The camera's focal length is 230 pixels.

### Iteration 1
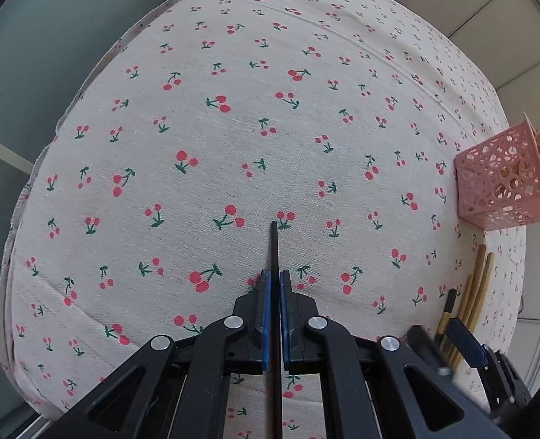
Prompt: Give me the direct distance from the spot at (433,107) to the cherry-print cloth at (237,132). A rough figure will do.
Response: 0.21 metres.

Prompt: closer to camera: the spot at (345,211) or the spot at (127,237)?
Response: The spot at (127,237).

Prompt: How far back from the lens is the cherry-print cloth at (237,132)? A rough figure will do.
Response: 0.14 metres.

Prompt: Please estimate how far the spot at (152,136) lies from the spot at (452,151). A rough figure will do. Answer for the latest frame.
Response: 0.27 metres.


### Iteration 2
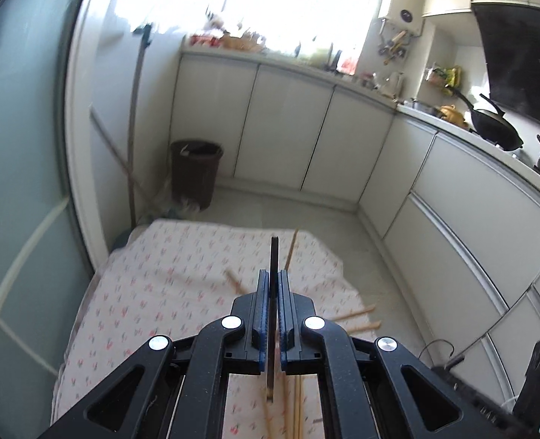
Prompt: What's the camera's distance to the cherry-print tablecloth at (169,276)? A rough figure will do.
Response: 0.46 metres.

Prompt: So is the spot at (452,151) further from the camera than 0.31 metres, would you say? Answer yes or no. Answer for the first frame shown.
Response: No.


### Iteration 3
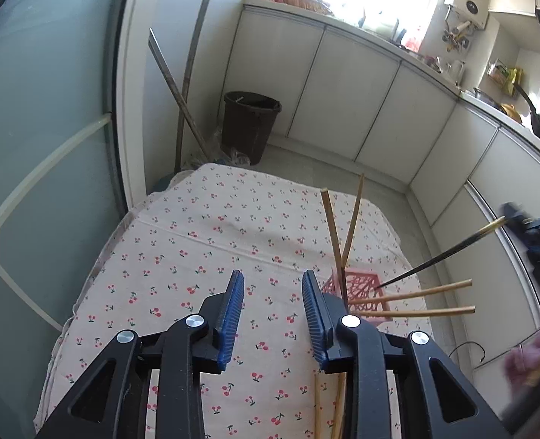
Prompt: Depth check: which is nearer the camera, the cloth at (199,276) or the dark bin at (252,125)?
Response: The cloth.

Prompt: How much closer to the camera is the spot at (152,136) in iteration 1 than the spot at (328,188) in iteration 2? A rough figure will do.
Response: 1.26 metres.

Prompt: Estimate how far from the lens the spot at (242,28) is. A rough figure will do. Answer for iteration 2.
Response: 1.25 metres.


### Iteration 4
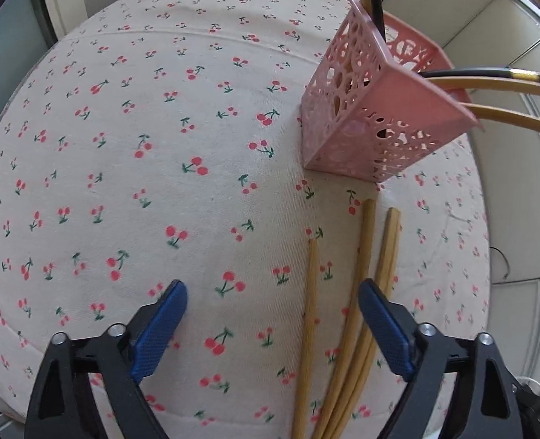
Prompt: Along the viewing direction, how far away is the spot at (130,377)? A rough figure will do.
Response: 0.04 metres.

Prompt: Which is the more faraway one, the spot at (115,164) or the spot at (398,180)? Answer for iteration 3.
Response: The spot at (398,180).

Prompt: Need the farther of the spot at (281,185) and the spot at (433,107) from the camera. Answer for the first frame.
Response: The spot at (433,107).

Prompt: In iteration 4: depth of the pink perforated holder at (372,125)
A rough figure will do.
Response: 0.10 metres.

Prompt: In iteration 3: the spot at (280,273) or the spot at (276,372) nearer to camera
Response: The spot at (276,372).

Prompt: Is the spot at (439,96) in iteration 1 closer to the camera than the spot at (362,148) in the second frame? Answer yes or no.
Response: Yes.

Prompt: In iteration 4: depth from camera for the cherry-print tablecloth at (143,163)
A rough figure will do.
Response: 0.13 metres.

